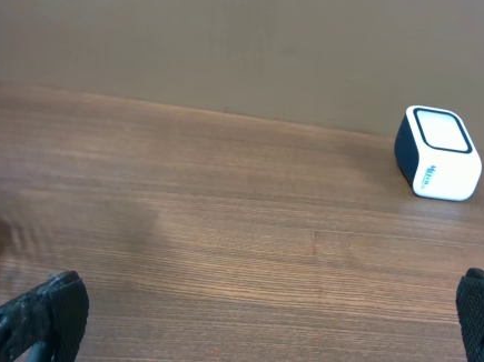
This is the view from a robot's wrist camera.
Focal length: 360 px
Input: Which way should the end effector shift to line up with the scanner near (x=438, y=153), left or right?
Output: right
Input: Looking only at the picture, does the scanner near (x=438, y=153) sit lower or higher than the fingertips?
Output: higher
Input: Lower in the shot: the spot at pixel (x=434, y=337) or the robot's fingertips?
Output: the spot at pixel (x=434, y=337)
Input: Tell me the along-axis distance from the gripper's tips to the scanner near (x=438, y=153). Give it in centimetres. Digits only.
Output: 35.2
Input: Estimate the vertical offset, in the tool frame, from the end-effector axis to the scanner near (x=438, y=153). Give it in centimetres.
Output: down: 12.2
